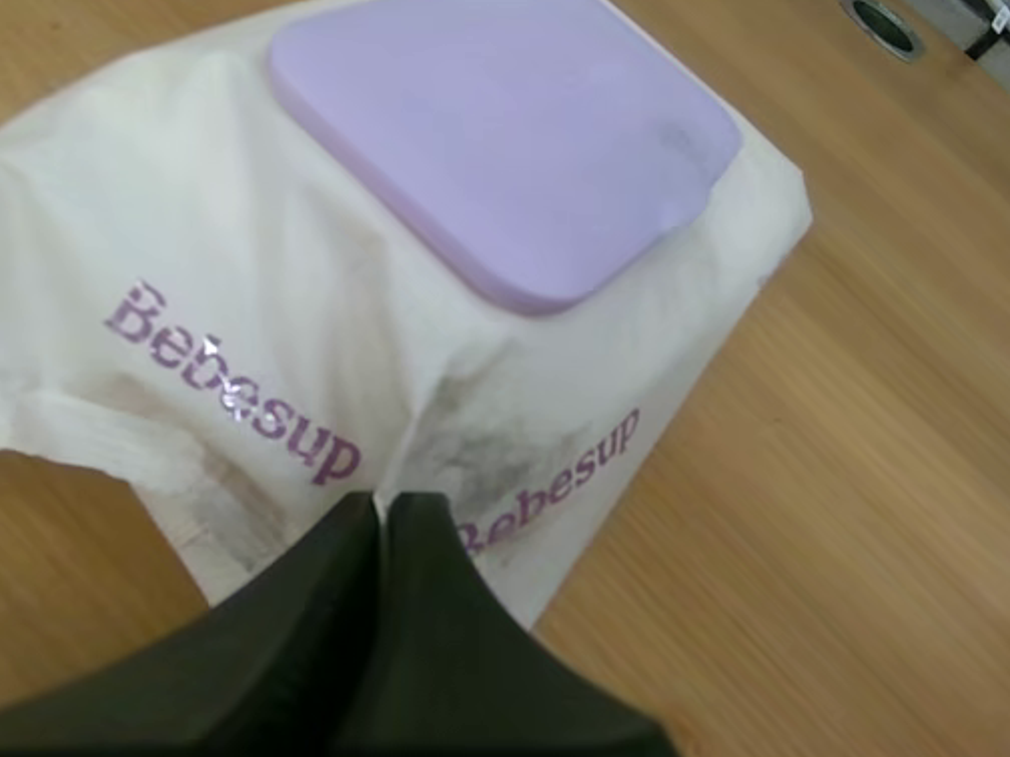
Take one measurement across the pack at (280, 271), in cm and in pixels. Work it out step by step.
Real size ≈ 13.3 cm
Endpoints: (38, 103), (614, 503)
Size in pixels = √((614 − 38)² + (503 − 103)²) = 701 px
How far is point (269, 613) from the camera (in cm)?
8.3
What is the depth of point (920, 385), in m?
0.309
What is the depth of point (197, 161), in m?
0.129
